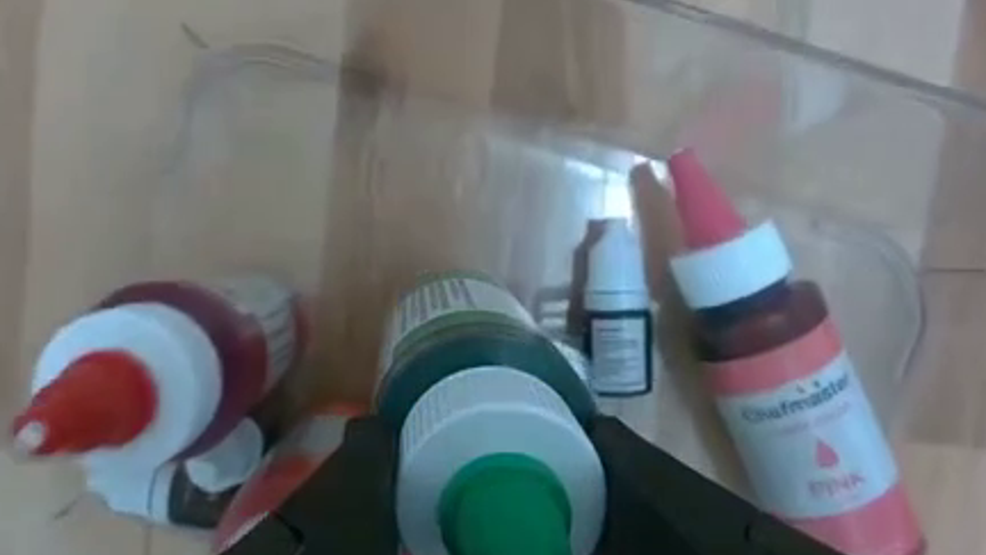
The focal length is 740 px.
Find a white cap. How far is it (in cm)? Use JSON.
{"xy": [726, 270], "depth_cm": 18.6}
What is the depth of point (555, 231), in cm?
21.6
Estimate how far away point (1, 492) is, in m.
0.223
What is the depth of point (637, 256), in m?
0.207
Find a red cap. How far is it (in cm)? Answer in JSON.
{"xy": [92, 407], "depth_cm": 10.5}
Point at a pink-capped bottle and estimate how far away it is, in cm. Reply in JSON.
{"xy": [784, 380], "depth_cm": 18.4}
